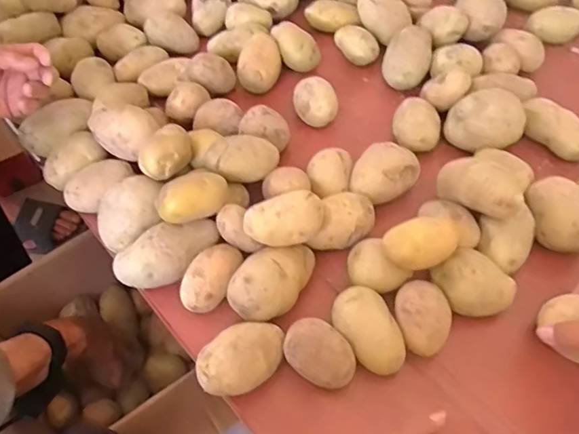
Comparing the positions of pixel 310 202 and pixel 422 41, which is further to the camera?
pixel 422 41

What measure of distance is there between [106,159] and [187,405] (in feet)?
1.002

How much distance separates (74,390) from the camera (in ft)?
2.379

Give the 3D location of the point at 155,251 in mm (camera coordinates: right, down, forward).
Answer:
(-127, 32, 476)

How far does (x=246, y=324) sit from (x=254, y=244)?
0.279 feet

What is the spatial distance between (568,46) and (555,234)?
339 millimetres

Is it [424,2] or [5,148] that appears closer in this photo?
[424,2]

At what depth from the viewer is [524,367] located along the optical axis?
0.476 metres

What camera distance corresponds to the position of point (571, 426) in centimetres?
45.1

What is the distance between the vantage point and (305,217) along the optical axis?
18.48 inches

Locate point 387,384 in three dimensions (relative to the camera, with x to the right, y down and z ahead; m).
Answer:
(0.085, 0.147, 0.451)

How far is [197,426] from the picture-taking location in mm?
614

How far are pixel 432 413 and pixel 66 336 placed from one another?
42.3 cm

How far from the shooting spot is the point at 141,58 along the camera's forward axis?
65.6 cm

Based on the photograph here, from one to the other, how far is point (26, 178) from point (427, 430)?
1045 mm

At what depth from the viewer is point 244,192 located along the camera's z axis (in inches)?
21.23

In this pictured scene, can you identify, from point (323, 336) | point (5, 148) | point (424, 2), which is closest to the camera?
point (323, 336)

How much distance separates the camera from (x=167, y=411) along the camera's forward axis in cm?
59.5

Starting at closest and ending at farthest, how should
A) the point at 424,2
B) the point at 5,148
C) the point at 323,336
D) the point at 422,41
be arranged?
the point at 323,336 → the point at 422,41 → the point at 424,2 → the point at 5,148

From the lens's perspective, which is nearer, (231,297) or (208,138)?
(231,297)

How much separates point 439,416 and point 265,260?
0.642ft

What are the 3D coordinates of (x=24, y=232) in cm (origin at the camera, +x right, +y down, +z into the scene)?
(-53.8, 3.2, 100.9)

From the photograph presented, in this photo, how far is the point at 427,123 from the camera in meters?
0.574
